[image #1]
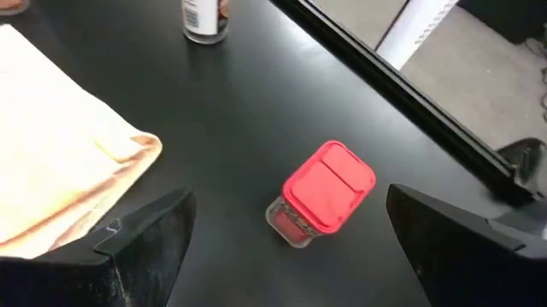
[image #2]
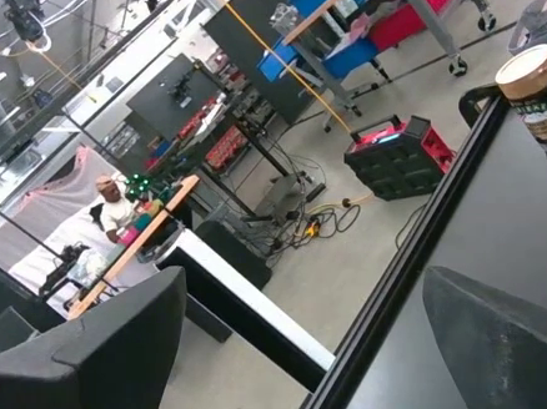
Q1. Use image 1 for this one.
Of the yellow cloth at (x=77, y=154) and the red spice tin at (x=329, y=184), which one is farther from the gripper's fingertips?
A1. the yellow cloth

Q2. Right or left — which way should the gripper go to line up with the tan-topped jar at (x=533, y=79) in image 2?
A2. right

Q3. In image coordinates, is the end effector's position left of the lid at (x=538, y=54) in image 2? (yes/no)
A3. yes

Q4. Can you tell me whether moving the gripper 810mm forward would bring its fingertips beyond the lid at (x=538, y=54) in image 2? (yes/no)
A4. yes

